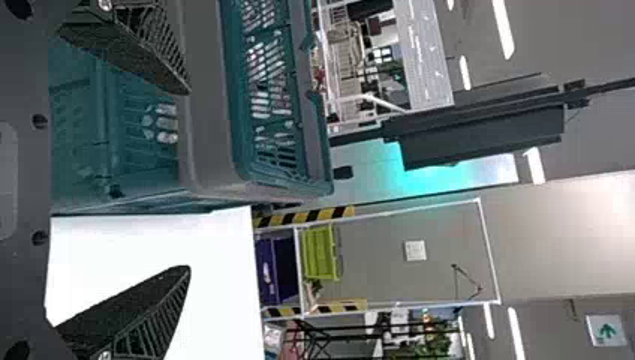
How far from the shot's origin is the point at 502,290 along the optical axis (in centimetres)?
198.9

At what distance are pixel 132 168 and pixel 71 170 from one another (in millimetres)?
65

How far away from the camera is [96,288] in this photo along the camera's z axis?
1.213 feet

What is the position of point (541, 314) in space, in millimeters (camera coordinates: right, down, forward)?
(2024, 1252, 2976)

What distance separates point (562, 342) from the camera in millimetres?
2848

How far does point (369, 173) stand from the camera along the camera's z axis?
2326mm

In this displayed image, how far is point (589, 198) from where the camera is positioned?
75.39 inches

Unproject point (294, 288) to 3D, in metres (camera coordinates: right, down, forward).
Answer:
(-0.178, 0.695, 2.053)

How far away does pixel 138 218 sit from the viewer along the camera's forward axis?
17.51 inches

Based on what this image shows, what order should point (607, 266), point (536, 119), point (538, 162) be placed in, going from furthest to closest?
point (538, 162) → point (607, 266) → point (536, 119)

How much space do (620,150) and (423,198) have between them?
58.63 inches

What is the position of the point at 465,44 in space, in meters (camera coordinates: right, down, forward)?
(2.575, -2.424, 5.835)

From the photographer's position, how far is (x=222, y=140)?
0.828 ft

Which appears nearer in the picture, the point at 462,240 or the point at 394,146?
the point at 462,240

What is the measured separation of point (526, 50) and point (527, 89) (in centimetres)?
268.6

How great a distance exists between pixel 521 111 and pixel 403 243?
1103mm

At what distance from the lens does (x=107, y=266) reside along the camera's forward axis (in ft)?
1.27

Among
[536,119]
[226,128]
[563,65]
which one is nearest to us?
[226,128]

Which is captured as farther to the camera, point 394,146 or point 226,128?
point 394,146

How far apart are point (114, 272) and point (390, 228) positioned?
6.431ft

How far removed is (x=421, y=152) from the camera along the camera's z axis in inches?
61.34

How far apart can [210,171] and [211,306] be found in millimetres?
412
